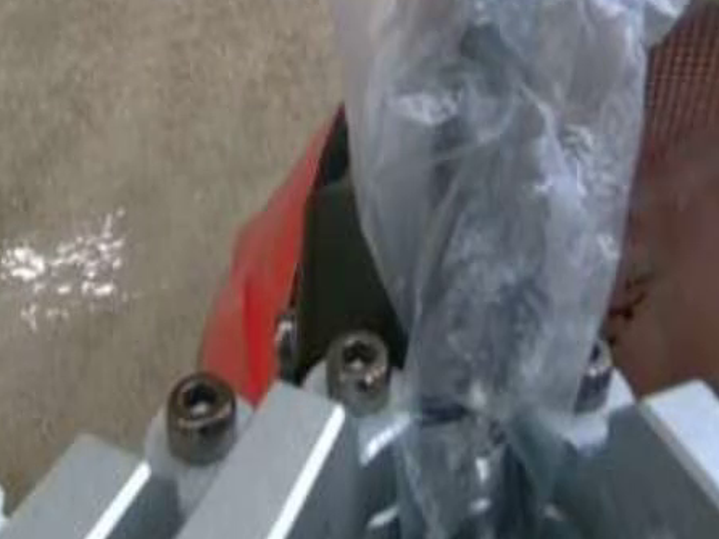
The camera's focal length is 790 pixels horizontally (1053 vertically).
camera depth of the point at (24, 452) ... 42 cm
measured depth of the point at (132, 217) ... 47 cm
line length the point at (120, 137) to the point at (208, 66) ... 7 cm
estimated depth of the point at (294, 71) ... 54 cm
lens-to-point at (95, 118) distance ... 48 cm
